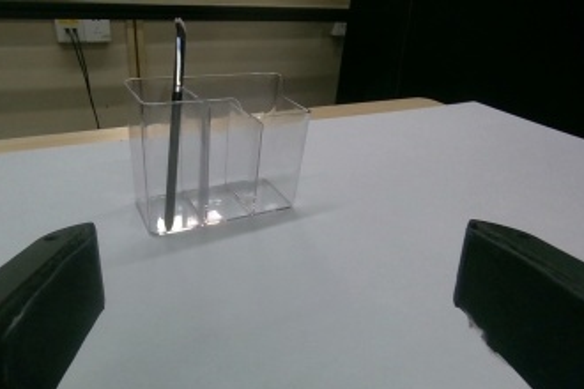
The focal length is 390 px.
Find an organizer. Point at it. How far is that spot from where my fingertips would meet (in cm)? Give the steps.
Where the fingertips would meet: pixel (274, 237), depth ≈ 11.4 cm
Organizer: pixel (245, 124), depth ≈ 26.8 cm
Ahead = object depth - fingertip depth = 26.8 - 11.4 = 15.4 cm
Right of the fingertips ≈ -0.7 cm
Down from the fingertips ≈ -6.9 cm
Total distance = √(ahead² + right² + down²) = √(15.4² + (-0.7)² + (-6.9)²) = 16.9 cm
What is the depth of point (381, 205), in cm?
34.8
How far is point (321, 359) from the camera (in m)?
0.208
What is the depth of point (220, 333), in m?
0.219
